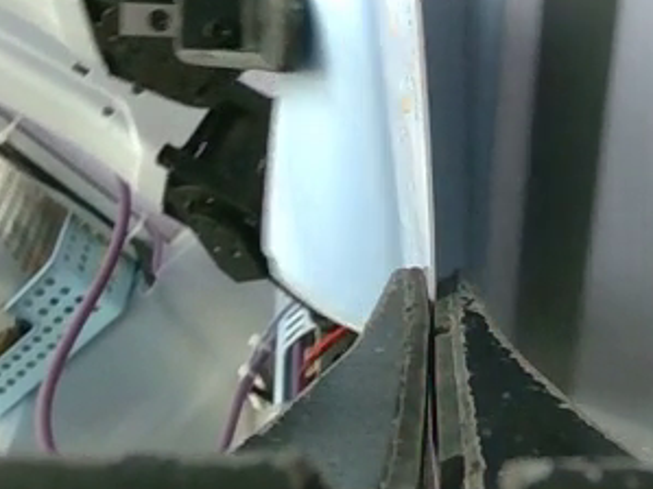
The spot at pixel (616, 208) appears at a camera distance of 14.9 cm.
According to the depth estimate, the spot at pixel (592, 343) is 16.2 cm from the camera.
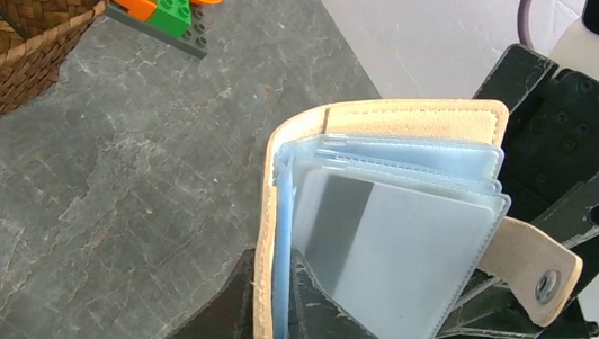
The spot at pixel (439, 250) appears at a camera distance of 14.6 cm.
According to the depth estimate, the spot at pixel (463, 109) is 13.8 cm from the camera.
